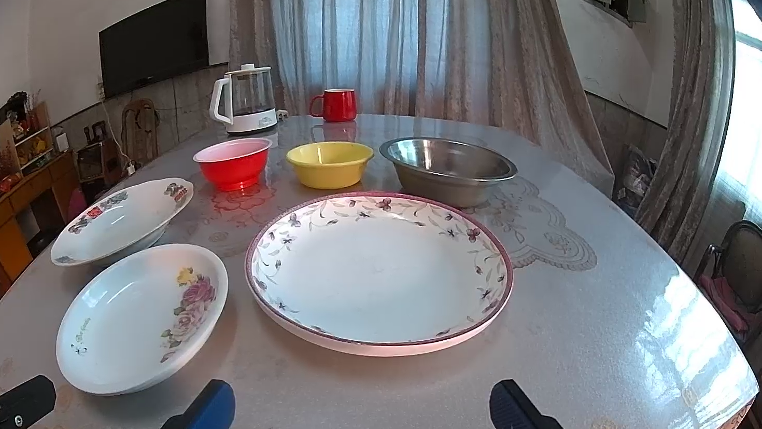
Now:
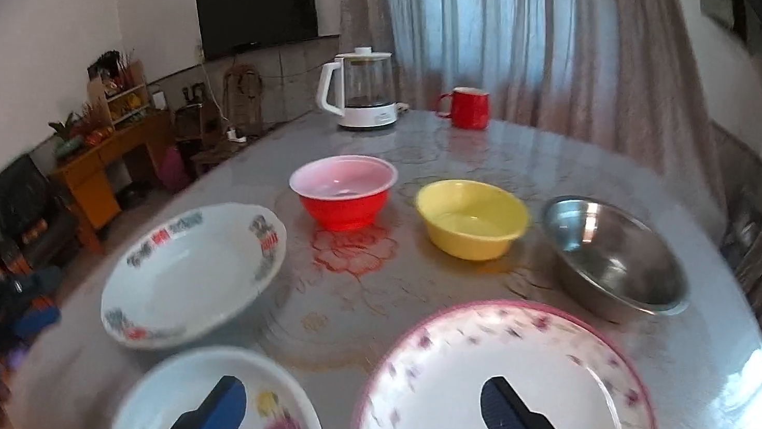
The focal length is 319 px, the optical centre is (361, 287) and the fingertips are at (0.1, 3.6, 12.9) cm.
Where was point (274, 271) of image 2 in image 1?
[186, 204]
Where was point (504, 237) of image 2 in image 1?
[351, 163]
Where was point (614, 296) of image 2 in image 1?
[440, 177]
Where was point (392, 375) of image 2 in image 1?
[271, 238]
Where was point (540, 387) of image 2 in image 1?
[391, 240]
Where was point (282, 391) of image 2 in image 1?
[196, 261]
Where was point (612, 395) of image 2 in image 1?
[456, 238]
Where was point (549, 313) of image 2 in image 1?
[389, 198]
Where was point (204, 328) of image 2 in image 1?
[135, 242]
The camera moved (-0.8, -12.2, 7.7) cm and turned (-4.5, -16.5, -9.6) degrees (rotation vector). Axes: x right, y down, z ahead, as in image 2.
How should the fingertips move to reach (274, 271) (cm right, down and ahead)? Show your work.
In image 1: (186, 204)
Lens distortion: too large to triangulate
Depth by eye ≈ 24.8 cm
Right of the camera = (x - centre x) · depth / focal length = (274 - 361) · 24.8 / 319 = -6.8 cm
Down from the camera = (y - centre y) · depth / focal length = (271 - 287) · 24.8 / 319 = -1.2 cm
Offset = (right, down, depth) - fingertips = (-6.8, -1.2, 24.8) - (0.1, 3.6, 12.9) = (-6.9, -4.8, 11.9) cm
Between the fingers? no
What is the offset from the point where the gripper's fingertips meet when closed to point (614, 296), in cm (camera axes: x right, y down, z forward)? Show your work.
In image 1: (440, 177)
Lens distortion: too large to triangulate
Depth by eye ≈ 18.5 cm
Right of the camera ≈ 19.1 cm
Down from the camera ≈ 0.7 cm
Offset = (right, down, depth) - fingertips = (19.1, 0.7, 18.5) - (0.1, 3.6, 12.9) = (19.0, -2.9, 5.6) cm
Between the fingers? no
